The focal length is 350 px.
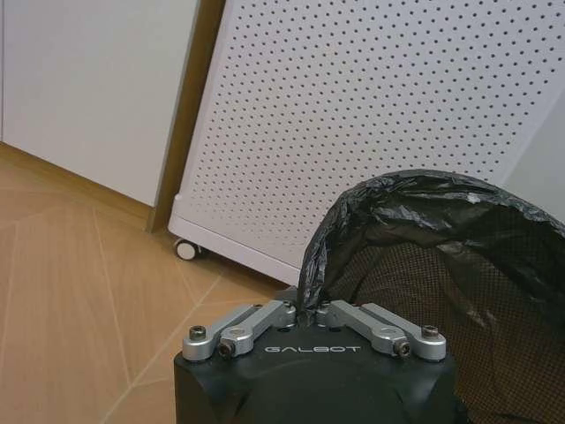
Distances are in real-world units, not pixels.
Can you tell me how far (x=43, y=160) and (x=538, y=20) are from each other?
41.17 inches

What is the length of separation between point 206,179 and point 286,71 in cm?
25.3

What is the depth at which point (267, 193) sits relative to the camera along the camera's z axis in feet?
2.176

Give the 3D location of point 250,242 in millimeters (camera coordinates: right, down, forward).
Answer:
(-68, 51, 704)

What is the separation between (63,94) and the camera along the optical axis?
2.381 ft

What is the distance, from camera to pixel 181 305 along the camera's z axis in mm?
635

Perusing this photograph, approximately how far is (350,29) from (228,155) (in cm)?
29.9

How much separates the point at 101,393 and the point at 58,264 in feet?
0.931

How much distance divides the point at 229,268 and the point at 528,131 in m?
0.621

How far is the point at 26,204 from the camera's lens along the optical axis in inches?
29.19

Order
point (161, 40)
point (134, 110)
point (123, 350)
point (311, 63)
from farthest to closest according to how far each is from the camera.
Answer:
point (134, 110)
point (161, 40)
point (311, 63)
point (123, 350)

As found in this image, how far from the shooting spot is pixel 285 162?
636mm

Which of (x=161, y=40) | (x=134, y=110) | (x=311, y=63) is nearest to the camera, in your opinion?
(x=311, y=63)

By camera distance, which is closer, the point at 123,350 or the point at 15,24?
the point at 123,350

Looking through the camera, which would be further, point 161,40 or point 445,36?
point 161,40

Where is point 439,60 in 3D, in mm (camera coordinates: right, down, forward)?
(239, -242, 531)

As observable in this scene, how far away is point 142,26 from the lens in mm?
644

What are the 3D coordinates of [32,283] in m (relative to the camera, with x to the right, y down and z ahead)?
(-0.409, 0.108, 0.559)

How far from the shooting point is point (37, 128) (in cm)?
76.7

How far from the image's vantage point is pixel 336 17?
21.39 inches

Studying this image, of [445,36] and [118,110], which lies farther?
[118,110]

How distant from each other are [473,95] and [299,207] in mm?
338

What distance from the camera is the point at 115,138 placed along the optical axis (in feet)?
2.407
